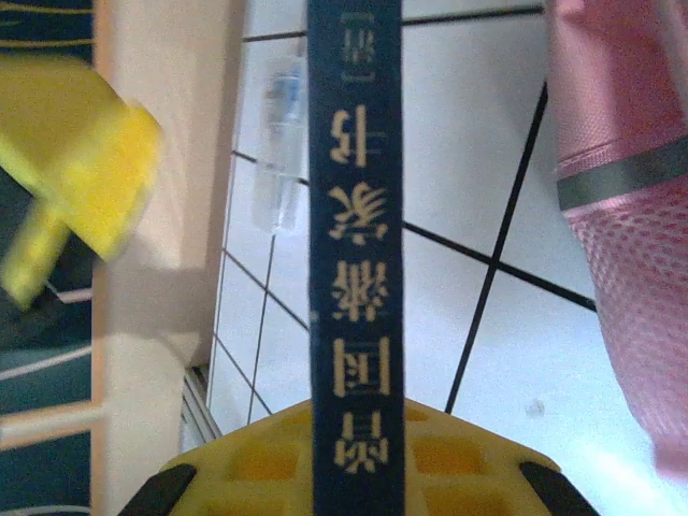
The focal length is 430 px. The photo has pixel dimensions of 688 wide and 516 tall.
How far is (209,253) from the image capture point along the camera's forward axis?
0.522m

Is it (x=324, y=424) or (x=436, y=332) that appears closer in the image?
(x=324, y=424)

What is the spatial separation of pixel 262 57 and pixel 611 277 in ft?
1.060

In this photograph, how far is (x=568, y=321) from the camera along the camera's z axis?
0.516 ft

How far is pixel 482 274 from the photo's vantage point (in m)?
0.188

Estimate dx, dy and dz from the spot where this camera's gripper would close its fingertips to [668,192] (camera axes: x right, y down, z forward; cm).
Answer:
(8.0, -5.2, 1.3)

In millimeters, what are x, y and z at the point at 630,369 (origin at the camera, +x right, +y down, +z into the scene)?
(84, 31, 123)

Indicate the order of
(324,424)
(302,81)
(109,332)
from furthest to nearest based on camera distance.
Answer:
(109,332)
(302,81)
(324,424)

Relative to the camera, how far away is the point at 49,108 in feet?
0.355

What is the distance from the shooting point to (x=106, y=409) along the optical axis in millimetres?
524

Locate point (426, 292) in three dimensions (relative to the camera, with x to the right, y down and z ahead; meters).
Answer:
(0.042, 0.015, 0.215)

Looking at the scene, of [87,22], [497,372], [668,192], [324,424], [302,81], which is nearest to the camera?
[324,424]

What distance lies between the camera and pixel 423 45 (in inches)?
8.26

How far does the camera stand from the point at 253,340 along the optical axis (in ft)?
1.265

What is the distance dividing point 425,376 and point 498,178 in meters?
0.104

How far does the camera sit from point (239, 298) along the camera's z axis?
0.410 metres

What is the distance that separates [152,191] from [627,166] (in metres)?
0.453

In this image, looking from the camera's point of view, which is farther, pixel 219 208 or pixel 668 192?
pixel 219 208

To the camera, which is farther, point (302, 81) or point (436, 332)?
point (302, 81)

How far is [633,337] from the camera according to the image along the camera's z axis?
0.120 metres

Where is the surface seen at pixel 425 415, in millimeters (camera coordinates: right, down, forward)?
(15, 28, 78)

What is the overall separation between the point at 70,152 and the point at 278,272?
235 millimetres

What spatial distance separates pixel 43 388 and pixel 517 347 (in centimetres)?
51.6

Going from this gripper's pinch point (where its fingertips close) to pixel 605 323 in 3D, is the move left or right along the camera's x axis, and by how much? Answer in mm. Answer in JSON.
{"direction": "right", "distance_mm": 78}

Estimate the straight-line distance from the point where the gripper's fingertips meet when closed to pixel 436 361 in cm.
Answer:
12.6

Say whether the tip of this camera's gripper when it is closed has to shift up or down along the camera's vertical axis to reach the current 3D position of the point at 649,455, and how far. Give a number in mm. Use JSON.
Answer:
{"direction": "down", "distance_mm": 28}

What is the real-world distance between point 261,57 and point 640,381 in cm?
34.6
